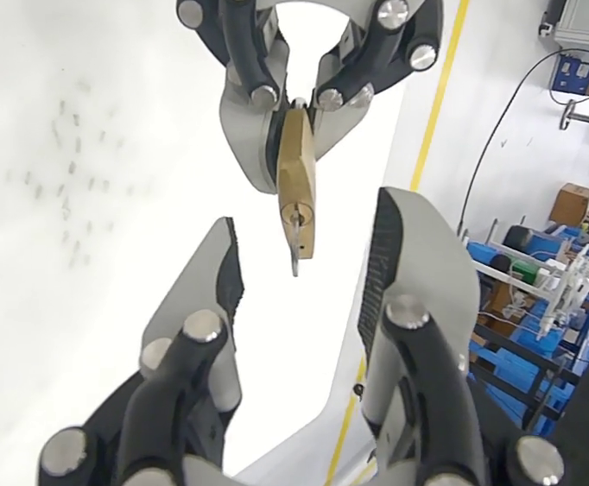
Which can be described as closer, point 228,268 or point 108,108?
point 228,268

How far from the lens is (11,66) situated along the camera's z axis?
204mm

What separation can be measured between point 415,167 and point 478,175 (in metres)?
0.94

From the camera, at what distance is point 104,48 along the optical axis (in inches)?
9.18

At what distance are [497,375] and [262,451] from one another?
2197 millimetres

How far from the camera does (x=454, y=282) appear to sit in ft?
0.32

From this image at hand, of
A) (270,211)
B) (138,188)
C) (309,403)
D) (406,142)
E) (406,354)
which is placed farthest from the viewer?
(406,142)

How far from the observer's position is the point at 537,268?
3075 mm

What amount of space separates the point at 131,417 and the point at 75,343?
26.7 cm

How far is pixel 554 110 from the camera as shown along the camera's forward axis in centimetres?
359.6

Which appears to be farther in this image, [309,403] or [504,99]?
[504,99]

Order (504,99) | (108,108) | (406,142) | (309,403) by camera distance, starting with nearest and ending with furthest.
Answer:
(108,108) → (309,403) → (406,142) → (504,99)

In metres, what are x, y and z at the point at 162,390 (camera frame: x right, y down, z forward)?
(-0.024, 0.027, 0.076)

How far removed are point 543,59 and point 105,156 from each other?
3.57 meters

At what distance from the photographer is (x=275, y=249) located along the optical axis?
1.387 ft

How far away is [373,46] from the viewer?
4.92 inches

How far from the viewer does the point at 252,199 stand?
0.37 m

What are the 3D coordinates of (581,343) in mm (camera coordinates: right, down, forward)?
(2065, 722, 3040)

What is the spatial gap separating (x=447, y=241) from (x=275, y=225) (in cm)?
30.8

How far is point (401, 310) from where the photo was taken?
3.49 inches

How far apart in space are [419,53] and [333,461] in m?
3.24

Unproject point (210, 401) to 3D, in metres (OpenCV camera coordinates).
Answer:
(-0.017, 0.032, 0.084)
